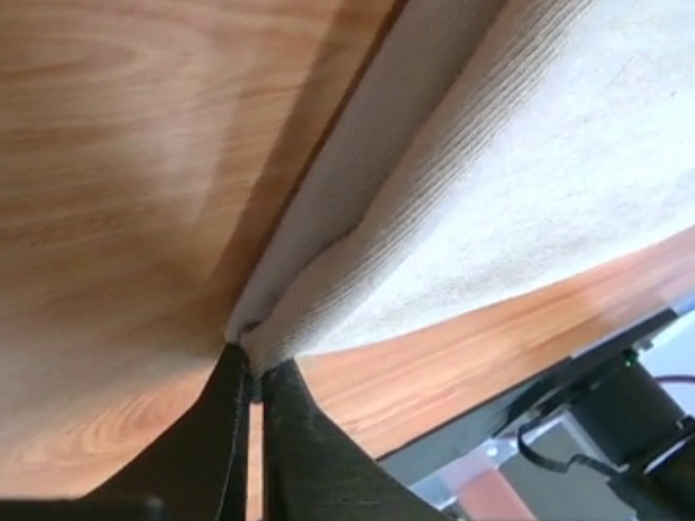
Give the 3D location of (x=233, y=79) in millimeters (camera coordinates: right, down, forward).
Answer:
(-13, -20, 83)

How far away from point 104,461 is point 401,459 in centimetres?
28.3

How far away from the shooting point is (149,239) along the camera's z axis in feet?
0.32

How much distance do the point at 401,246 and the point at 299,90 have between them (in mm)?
36

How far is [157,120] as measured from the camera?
8.1 cm

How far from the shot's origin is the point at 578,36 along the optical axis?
10.6 cm

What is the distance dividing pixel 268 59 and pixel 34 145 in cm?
2.7

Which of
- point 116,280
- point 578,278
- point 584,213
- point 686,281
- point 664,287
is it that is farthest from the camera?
point 686,281

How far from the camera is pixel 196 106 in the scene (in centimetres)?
8.3

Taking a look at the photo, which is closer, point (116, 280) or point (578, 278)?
point (116, 280)

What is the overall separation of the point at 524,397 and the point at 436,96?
1.448 ft

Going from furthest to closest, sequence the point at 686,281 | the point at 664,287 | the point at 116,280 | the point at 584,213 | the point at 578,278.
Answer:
the point at 686,281, the point at 664,287, the point at 578,278, the point at 584,213, the point at 116,280

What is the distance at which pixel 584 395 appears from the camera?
0.57 m

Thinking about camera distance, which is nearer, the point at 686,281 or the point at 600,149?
the point at 600,149

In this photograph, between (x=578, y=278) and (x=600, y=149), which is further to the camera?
(x=578, y=278)

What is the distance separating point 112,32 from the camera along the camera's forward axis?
0.220ft

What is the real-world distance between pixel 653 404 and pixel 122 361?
507 mm

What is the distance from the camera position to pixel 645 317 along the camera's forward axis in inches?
22.94

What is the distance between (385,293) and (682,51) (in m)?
0.07

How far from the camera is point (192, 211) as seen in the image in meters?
0.10

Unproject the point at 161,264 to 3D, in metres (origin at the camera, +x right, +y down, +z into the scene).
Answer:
(-0.026, 0.001, 0.105)

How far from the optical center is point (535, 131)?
0.13m

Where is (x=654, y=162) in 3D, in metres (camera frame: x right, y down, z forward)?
(0.072, -0.023, 0.188)
